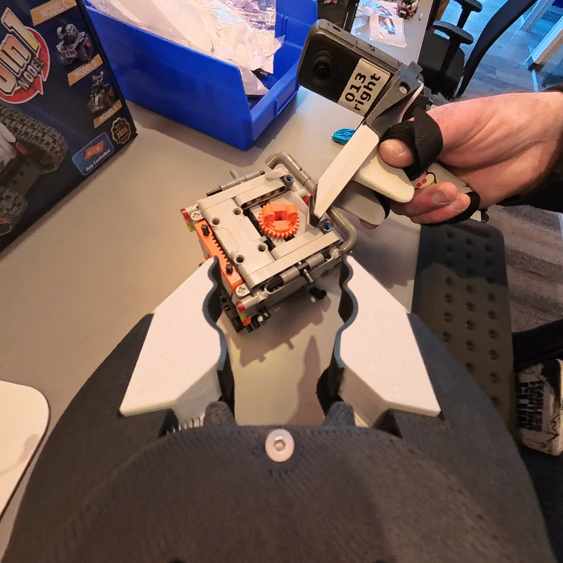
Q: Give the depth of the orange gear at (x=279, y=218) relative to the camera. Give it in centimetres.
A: around 17 cm
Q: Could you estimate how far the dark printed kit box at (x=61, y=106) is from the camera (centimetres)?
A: around 23 cm
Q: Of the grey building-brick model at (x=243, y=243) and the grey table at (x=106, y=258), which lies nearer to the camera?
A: the grey building-brick model
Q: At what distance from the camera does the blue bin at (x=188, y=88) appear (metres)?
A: around 0.28 m
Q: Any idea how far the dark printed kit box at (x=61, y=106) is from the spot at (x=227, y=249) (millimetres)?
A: around 247 mm
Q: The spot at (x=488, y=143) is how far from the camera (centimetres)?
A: around 17 cm
